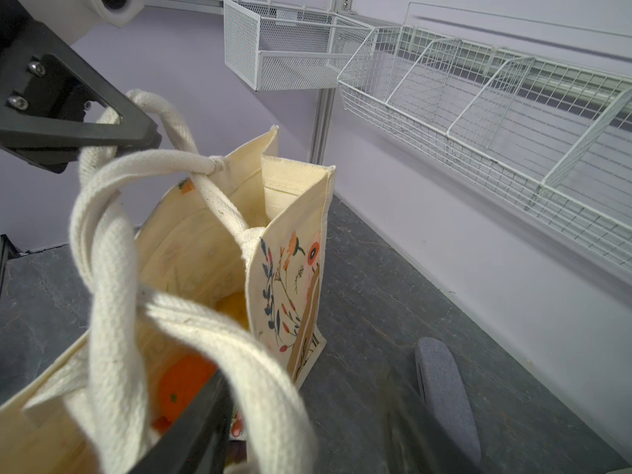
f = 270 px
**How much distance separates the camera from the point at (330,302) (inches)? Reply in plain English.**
The range from the camera to the point at (330,302) is 20.0 in.

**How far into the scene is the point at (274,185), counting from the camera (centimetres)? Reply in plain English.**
The point at (274,185) sits 25.8 cm from the camera.

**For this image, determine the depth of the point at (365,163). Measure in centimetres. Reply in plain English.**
The point at (365,163) has a depth from the camera of 69.3 cm.

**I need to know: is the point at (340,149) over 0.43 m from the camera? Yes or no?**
yes

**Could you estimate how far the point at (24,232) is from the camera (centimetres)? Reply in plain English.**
The distance between the lens and the point at (24,232) is 50.3 cm.

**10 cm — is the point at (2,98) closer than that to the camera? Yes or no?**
no

